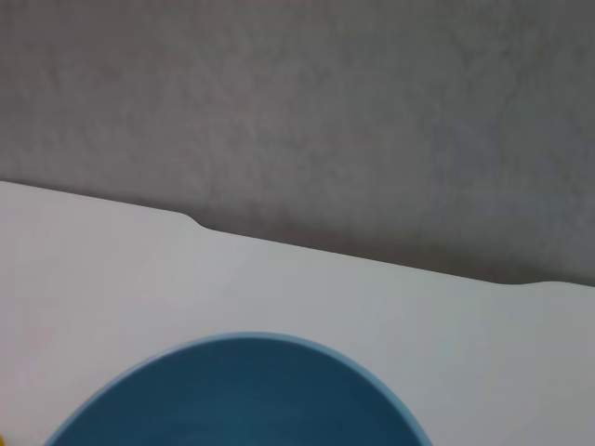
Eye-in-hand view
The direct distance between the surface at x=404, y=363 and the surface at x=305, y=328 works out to 8.9 cm.
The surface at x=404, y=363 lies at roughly 43.7 cm from the camera.
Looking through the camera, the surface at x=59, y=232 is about 64.0 cm away.
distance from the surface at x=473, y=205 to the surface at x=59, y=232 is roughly 45.0 cm
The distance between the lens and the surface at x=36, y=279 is 55.6 cm.
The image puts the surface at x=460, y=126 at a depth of 50.5 cm.
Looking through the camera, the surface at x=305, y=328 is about 47.7 cm away.
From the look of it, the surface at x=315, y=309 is 50.0 cm from the camera.
